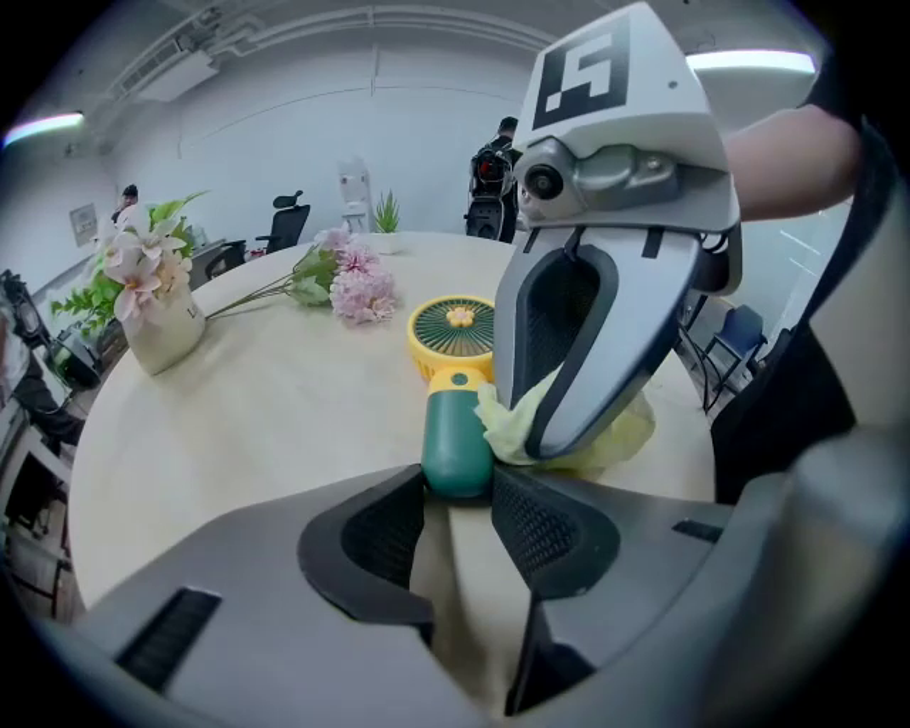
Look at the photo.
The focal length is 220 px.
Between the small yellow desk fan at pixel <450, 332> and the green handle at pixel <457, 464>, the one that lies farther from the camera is the small yellow desk fan.
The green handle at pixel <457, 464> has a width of 0.03 m.
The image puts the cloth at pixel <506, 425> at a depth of 0.10 m.
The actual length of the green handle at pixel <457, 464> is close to 0.05 m.
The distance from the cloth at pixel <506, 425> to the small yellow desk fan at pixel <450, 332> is 0.06 m.
